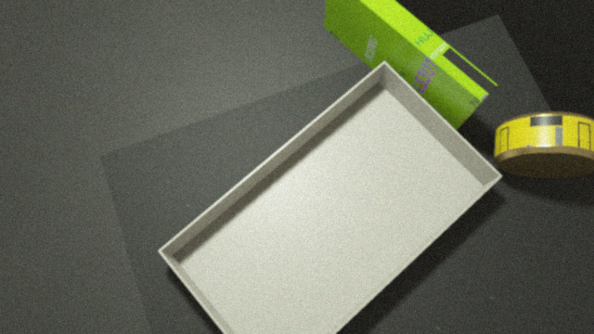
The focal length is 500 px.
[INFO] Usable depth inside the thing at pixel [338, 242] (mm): 40 millimeters
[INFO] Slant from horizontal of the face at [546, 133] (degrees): 26°
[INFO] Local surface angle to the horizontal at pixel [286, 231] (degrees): 0°
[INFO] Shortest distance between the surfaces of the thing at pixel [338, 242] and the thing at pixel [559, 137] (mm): 9 millimeters
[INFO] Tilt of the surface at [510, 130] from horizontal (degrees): 65°
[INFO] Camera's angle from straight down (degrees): 15°
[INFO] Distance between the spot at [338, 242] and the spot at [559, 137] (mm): 203 millimeters
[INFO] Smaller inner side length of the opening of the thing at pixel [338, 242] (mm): 143 millimeters
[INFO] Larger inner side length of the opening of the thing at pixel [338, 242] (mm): 259 millimeters
